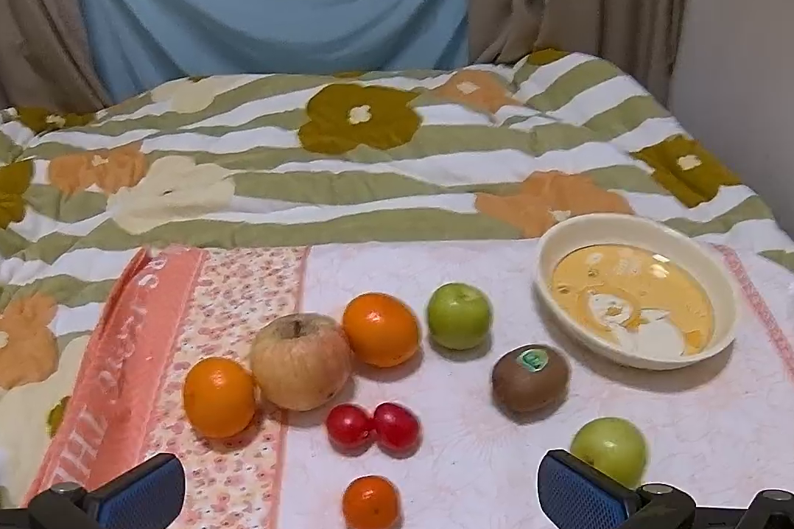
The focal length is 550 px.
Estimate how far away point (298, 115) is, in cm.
112.3
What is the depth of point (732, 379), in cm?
39.3
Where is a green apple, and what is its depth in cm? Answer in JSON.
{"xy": [608, 450], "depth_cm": 31.5}
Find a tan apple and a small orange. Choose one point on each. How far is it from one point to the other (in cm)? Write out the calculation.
Tan apple: pixel (300, 360), depth ≈ 37.1 cm
Small orange: pixel (371, 506), depth ≈ 32.0 cm
Difference in the image plane ≈ 9.8 cm
Depth difference = 37.1 - 32.0 = 5.1 cm
Distance = sqrt(difference in the image plane^2 + depth difference^2) = sqrt(9.8^2 + 5.1^2) = 11.0 cm
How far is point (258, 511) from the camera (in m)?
0.351
